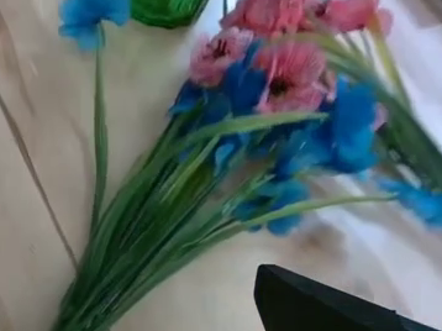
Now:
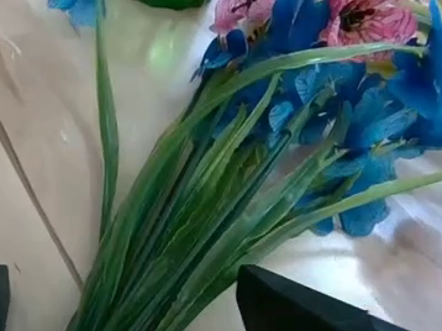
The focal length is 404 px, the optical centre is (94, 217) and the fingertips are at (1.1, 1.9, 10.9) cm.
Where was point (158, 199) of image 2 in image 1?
[131, 211]
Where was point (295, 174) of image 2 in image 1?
[232, 194]
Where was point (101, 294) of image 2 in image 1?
[88, 274]
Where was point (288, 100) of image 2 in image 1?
[231, 142]
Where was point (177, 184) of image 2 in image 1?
[145, 200]
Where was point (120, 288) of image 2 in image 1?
[100, 271]
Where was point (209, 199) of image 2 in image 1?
[167, 211]
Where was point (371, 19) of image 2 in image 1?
[292, 89]
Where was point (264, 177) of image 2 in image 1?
[209, 195]
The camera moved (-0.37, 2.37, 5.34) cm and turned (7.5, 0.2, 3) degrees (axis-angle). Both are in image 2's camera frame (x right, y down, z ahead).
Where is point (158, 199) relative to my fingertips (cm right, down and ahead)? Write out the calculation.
In image 1: (131, 211)
Lens distortion: small
Without the rotation = (131, 211) rotated by (-7.5, -0.2, -3) degrees = (131, 262)
Parallax in y = 262 - 199 = 63 px
Pixels from centre = 262 - 217 = 45 px
Depth = (focal length × move down - pixels from centre × move ahead) / parallax = (404 × 2.37 - 45 × 5.34) / 63 = (957.48 - 240.3) / 63 = 717.18 / 63 = 11.4 cm
Right of the camera = (x - centre x) × depth / focal length = (158 - 94) × 11.4 / 404 = 1.8 cm
Down from the camera = (y - centre y) × depth / focal length = (199 - 217) × 11.4 / 404 = -0.5 cm
From the fingertips = (right, down, depth) - fingertips = (1.8, -0.5, 11.4) - (1.1, 1.9, 10.9) = (0.7, -2.4, 0.5) cm
Between the fingers? no
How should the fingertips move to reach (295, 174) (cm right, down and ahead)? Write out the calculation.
In image 1: (232, 194)
Lens distortion: small
Without the rotation = (232, 194) rotated by (-7.5, -0.2, -3) degrees = (230, 240)
Parallax in y = 240 - 174 = 66 px
Pixels from centre = 240 - 217 = 23 px
Depth = (focal length × move down - pixels from centre × move ahead) / parallax = (404 × 2.37 - 23 × 5.34) / 66 = (957.48 - 122.82) / 66 = 834.66 / 66 = 12.6 cm
Right of the camera = (x - centre x) × depth / focal length = (295 - 94) × 12.6 / 404 = 6.3 cm
Down from the camera = (y - centre y) × depth / focal length = (174 - 217) × 12.6 / 404 = -1.3 cm
From the fingertips = (right, down, depth) - fingertips = (6.3, -1.3, 12.6) - (1.1, 1.9, 10.9) = (5.2, -3.2, 1.7) cm
Between the fingers? no
